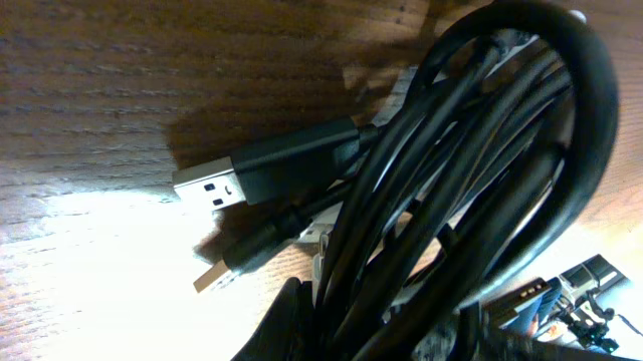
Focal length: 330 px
<question>Which would the camera see as farther away: the surface at (505, 317) or the surface at (357, 102)?</question>
<answer>surface at (505, 317)</answer>
<question>Which is nearer to the camera, would you say: the surface at (158, 340) or the surface at (500, 322)?</question>
<answer>surface at (158, 340)</answer>
<question>In the actual world, the surface at (505, 317) is how far from the surface at (120, 221), in cm? Round it. Number only.</question>
<answer>49</answer>
<question>i need the depth for the surface at (305, 77)
[cm] Round it. Number only.</question>
<answer>7</answer>
<question>In this picture, how far from the camera is the surface at (120, 221), in cm? Round it. Number only.</question>
<answer>7</answer>
<question>How far off is the surface at (379, 177) from whoever took this picture, in cm? Round it. Number only.</question>
<answer>7</answer>
